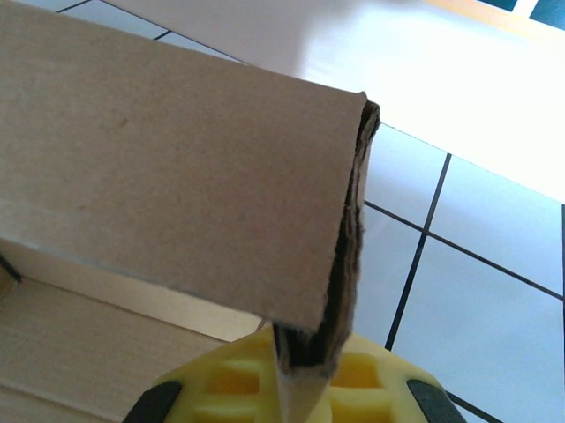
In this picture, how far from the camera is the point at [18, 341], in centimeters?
From the viewpoint of this photo, the point at [18, 341] is 16.8 cm away.

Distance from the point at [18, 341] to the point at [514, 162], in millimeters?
Measured in 3D, the distance from the point at [514, 162] to the point at [18, 341] is 355 mm.

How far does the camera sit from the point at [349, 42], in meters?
The camera is separated from the point at [349, 42] by 0.281 m.

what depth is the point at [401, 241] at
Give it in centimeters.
Seen from the camera, the point at [401, 241] lies at a depth of 23.9 cm.

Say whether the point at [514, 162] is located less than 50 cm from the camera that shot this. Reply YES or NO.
YES

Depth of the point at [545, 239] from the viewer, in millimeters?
The point at [545, 239] sits 260 mm from the camera.

